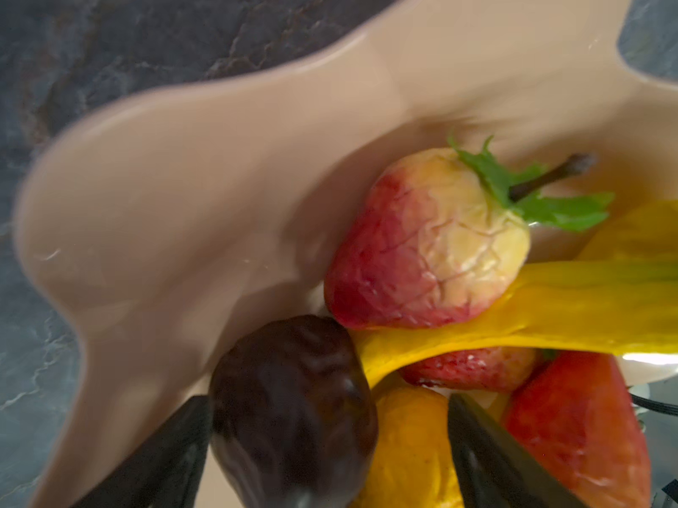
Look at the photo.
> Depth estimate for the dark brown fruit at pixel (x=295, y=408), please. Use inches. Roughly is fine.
3 in.
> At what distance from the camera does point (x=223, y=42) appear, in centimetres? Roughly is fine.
9 cm.
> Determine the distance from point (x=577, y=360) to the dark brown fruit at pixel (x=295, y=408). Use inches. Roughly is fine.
4 in.
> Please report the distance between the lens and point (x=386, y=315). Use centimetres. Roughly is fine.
9 cm.
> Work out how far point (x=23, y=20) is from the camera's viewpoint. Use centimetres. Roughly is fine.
7 cm.
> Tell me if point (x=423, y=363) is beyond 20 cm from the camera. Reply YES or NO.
NO.
